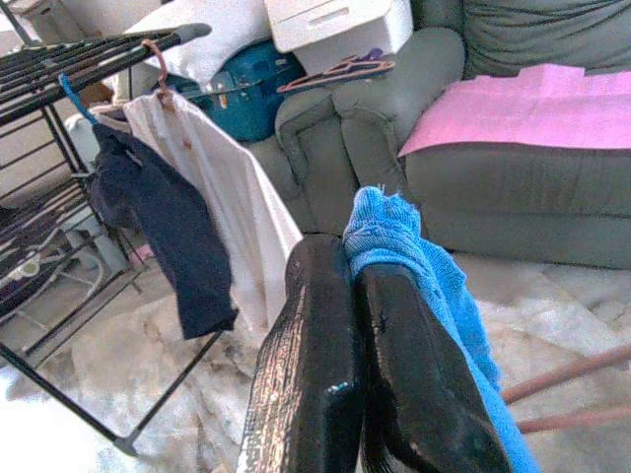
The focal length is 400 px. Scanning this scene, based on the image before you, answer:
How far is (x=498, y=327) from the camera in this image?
100.9cm

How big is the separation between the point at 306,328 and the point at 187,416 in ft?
3.786

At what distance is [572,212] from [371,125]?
0.537 metres

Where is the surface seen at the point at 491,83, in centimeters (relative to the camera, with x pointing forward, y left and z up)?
(113.0, -49.9, 43.2)

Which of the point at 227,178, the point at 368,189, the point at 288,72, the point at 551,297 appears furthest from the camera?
the point at 288,72

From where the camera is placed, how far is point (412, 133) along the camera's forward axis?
104.7 centimetres

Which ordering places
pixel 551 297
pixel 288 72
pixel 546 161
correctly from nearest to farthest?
pixel 546 161
pixel 551 297
pixel 288 72

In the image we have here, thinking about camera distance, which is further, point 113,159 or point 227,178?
point 227,178

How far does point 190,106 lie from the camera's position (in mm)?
688

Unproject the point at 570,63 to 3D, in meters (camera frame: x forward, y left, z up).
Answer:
(1.144, -0.735, 0.495)

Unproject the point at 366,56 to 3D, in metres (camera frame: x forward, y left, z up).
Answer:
(1.232, -0.154, 0.552)

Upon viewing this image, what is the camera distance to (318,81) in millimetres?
1176

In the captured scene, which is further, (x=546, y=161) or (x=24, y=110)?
(x=546, y=161)

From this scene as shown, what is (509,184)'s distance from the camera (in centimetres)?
93.6

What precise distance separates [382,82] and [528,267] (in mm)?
665

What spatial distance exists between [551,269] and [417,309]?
3.987 ft

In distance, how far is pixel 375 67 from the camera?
1.079 m

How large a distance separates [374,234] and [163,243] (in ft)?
1.882

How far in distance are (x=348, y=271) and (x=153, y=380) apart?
130.0cm

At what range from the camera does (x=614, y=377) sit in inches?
33.08

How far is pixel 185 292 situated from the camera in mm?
614

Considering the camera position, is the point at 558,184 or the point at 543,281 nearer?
the point at 558,184

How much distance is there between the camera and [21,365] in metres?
0.911
